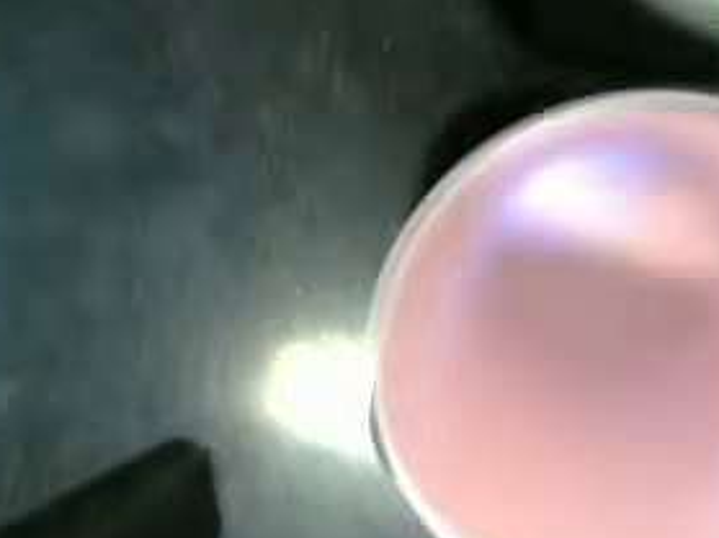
Could you tell me how far apart the spot at column 261, row 220 and the spot at column 70, row 199 really are? Use centimeters. Just the number.
Answer:
4.4
Camera distance of the spot at column 238, row 63? Use centimeters. Just the number.
Answer:
19.0
Let me check the distance from the spot at column 279, row 47 to the spot at column 315, row 27. Use centimeters. Just the number.
Answer:
0.9
Report the point-to-point distance between the spot at column 382, row 495 and the spot at column 318, row 263. Use centimeters. Just the number.
Answer:
5.8
I'm checking: the spot at column 70, row 199 further than 9 cm from the camera?
Answer:
Yes
